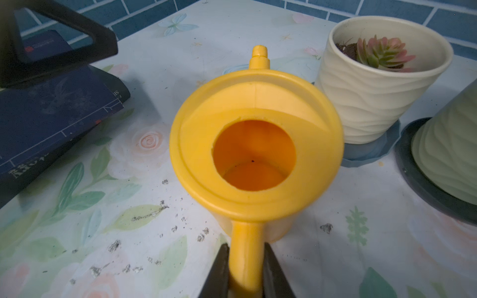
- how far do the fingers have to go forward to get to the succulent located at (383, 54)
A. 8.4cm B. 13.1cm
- B.
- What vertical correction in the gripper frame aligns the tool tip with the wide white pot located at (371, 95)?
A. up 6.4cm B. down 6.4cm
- A.
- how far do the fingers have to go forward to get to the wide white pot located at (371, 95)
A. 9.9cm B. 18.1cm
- A.
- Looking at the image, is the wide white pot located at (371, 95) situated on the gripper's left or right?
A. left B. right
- B.
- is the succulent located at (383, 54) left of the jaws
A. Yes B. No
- B.
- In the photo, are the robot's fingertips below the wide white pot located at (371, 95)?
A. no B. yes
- B.
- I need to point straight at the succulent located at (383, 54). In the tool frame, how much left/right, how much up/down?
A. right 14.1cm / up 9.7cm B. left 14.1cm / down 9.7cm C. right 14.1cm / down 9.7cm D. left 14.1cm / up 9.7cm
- A.
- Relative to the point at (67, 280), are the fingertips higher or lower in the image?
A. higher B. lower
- A.
